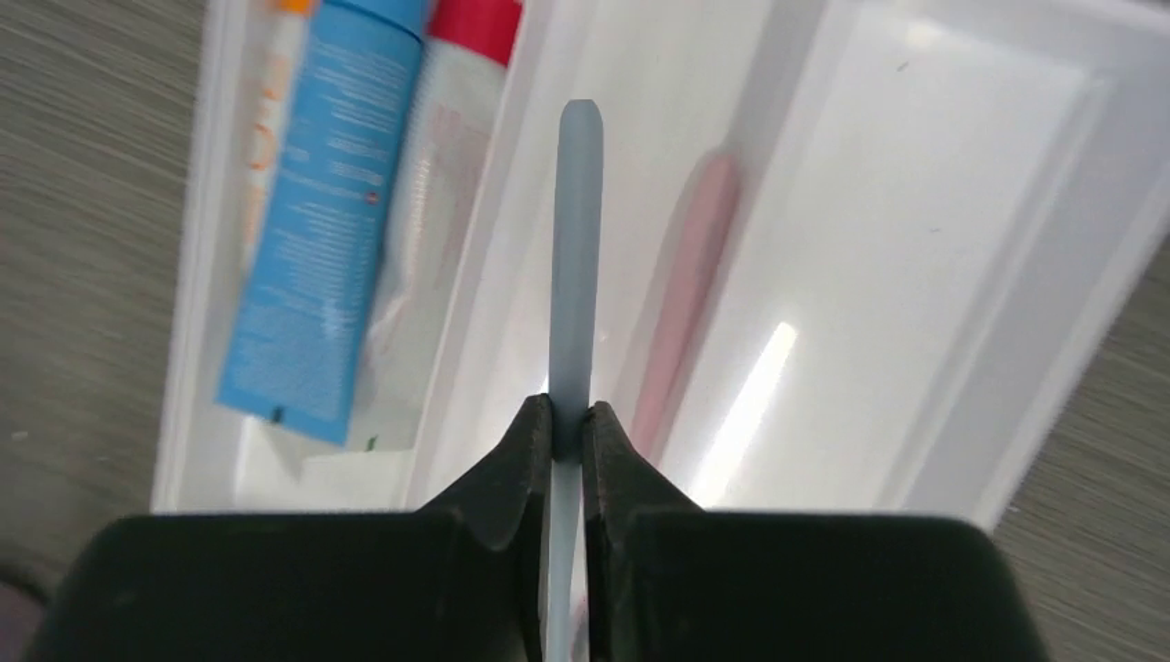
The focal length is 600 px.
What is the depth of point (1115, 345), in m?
0.209
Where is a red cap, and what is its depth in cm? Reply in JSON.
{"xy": [480, 37], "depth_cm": 17.1}
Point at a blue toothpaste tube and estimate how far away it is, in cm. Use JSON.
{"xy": [290, 366], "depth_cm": 18.6}
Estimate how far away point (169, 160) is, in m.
0.219
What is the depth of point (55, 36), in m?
0.211
